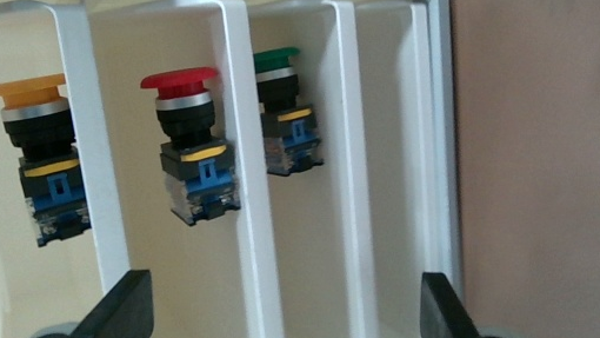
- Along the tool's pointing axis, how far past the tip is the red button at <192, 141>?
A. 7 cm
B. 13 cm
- A. 7 cm
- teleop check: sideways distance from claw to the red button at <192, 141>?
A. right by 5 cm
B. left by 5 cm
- B. left by 5 cm
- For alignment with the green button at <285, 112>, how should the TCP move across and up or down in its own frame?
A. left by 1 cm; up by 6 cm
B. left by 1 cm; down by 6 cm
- A. left by 1 cm; up by 6 cm
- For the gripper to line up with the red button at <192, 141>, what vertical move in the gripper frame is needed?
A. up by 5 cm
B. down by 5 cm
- A. up by 5 cm
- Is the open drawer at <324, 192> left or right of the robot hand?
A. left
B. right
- B. right
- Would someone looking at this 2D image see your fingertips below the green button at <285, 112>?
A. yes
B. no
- A. yes
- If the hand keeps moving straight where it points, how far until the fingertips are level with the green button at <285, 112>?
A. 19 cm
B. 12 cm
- B. 12 cm
